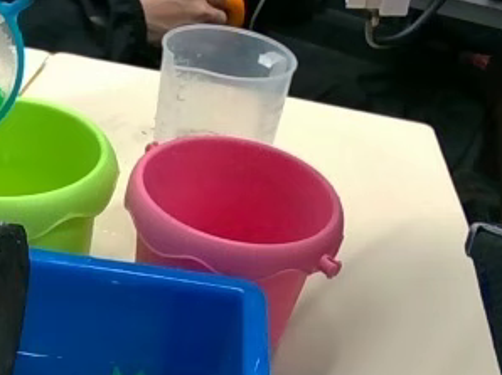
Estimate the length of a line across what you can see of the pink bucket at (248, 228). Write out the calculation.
Actual span ~ 10.3 cm
Edge pixels: (141, 160), (314, 271)
Apparent span = sqrt((314 - 141)**2 + (271 - 160)**2) = 206 px
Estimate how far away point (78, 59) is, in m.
0.685
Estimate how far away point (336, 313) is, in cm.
41.6
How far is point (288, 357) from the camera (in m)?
0.376
